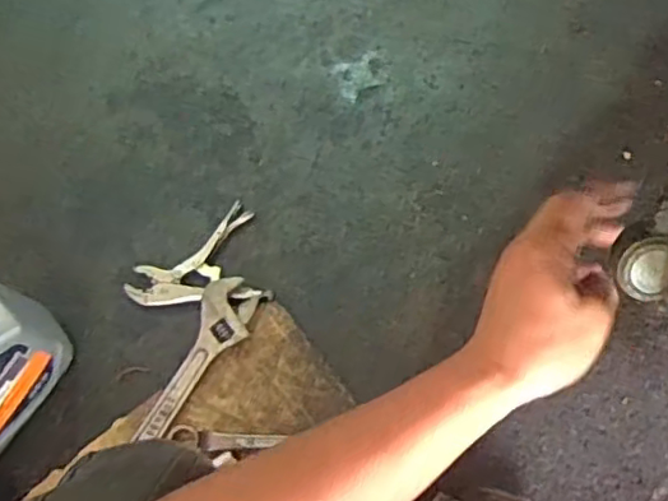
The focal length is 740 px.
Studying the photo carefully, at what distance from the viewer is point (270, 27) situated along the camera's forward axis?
108.6 centimetres

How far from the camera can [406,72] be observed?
102.5cm

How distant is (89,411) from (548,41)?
2.509 ft

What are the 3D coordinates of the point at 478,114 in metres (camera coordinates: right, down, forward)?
(0.200, -0.187, 0.989)

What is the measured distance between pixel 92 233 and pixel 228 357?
0.826 ft

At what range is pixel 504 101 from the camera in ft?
3.24

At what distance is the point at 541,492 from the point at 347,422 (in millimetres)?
477

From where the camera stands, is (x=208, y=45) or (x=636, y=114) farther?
(x=208, y=45)

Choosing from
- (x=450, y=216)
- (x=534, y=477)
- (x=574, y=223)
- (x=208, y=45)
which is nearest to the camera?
(x=574, y=223)

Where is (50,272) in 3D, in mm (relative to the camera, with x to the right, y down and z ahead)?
(-359, 26, 1008)

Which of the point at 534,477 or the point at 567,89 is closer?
the point at 534,477

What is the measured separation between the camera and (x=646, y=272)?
1.350ft

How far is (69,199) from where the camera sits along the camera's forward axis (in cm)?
101.7

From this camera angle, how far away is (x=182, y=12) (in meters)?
1.10

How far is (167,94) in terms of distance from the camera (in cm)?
106.0

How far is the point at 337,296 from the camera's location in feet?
3.02

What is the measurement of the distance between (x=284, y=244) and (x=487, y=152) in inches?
11.62

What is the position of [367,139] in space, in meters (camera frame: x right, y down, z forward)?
(0.049, -0.151, 0.996)

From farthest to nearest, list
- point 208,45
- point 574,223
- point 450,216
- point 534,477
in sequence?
point 208,45 > point 450,216 > point 534,477 > point 574,223

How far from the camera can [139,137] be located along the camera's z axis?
40.97 inches

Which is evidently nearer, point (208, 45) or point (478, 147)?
point (478, 147)

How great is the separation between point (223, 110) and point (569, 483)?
65.4cm

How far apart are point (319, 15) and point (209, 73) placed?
0.18m
